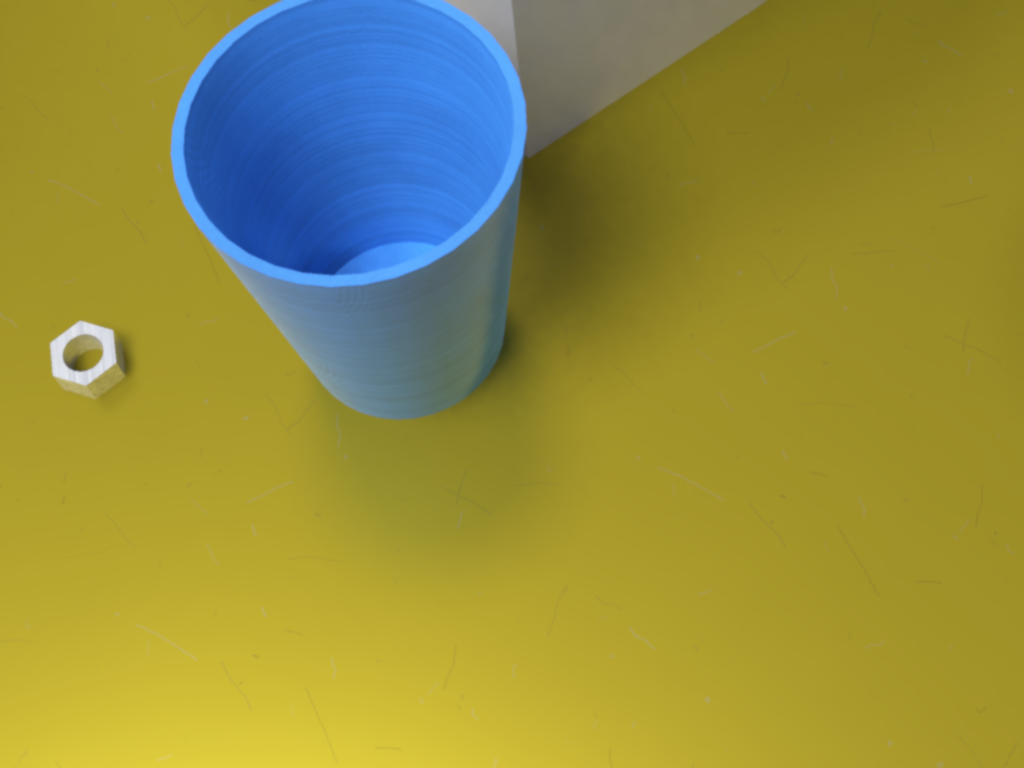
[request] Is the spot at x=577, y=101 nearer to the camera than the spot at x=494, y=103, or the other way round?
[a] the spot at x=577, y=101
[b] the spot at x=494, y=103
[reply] [b] the spot at x=494, y=103
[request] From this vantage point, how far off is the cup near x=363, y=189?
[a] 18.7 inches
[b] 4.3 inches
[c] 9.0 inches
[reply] [a] 18.7 inches
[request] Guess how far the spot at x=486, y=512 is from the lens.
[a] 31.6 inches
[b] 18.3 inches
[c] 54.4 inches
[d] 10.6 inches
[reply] [b] 18.3 inches
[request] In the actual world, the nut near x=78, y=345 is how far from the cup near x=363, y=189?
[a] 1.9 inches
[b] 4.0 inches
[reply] [b] 4.0 inches
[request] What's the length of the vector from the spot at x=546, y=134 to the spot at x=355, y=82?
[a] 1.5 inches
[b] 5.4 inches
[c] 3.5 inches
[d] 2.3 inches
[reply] [c] 3.5 inches
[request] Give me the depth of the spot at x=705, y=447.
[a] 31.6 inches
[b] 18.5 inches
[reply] [b] 18.5 inches
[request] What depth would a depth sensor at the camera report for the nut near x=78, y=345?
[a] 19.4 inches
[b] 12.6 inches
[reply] [a] 19.4 inches
